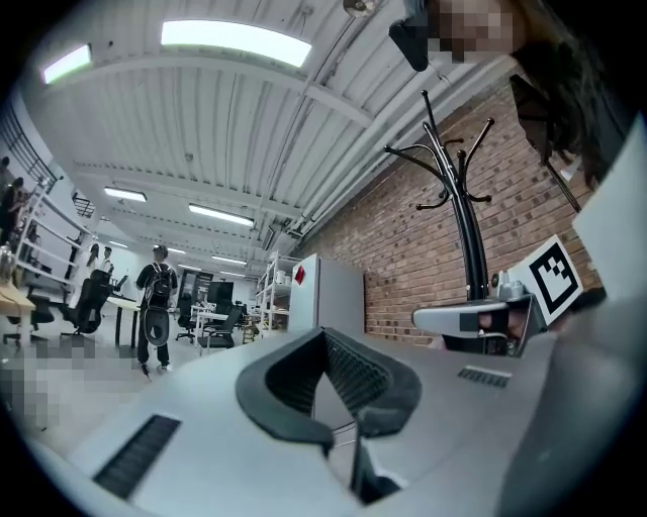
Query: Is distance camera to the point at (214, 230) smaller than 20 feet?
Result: Yes
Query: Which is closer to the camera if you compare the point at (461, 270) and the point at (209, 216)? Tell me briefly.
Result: I'd say the point at (461, 270).
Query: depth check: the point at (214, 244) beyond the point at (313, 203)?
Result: Yes
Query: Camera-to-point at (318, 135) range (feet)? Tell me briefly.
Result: The camera is 5.0 feet from the point at (318, 135).
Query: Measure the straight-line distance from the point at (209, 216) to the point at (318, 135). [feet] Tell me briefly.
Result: Roughly 9.2 feet in a straight line.
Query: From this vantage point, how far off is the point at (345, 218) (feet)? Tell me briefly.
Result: The camera is 6.8 feet from the point at (345, 218).
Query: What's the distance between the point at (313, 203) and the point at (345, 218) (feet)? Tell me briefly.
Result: roughly 1.6 feet
